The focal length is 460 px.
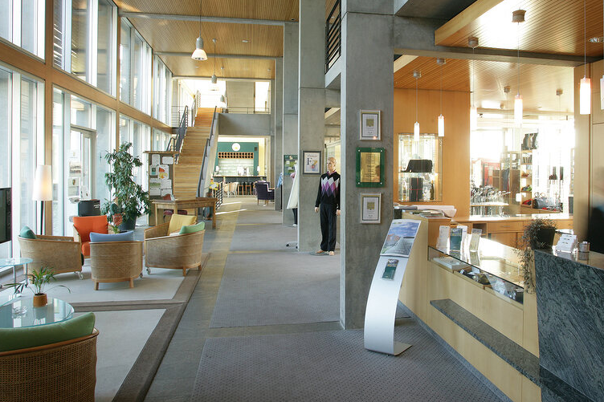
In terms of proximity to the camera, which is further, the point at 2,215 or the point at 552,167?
the point at 552,167

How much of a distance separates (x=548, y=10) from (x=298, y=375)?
4078 millimetres

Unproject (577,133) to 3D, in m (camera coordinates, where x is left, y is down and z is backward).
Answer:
(-4.01, -0.98, -6.26)

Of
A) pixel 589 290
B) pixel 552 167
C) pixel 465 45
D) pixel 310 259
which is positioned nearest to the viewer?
pixel 589 290

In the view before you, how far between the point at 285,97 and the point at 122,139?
5540mm

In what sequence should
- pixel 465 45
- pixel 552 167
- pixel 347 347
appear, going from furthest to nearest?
1. pixel 552 167
2. pixel 465 45
3. pixel 347 347

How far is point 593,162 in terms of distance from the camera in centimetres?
595

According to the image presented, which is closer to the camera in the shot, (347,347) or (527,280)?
(527,280)

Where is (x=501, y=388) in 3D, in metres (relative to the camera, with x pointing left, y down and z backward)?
(-1.47, 1.38, -3.34)

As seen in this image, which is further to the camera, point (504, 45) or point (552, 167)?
point (552, 167)

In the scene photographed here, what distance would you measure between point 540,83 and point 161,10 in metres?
10.3

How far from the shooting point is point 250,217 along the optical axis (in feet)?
52.4

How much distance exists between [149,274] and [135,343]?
10.5 feet

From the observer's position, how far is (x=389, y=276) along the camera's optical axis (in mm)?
4411

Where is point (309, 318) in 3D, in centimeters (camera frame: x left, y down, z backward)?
(-11, 134, -543)

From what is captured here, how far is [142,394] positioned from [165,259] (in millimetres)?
4035

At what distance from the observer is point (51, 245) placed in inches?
281

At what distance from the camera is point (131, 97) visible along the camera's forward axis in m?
14.9

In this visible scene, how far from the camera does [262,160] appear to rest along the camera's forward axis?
93.3 ft

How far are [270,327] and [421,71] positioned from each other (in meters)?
5.06

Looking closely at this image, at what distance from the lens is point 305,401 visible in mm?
3497

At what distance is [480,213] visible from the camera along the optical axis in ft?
32.5

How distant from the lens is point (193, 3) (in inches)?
487
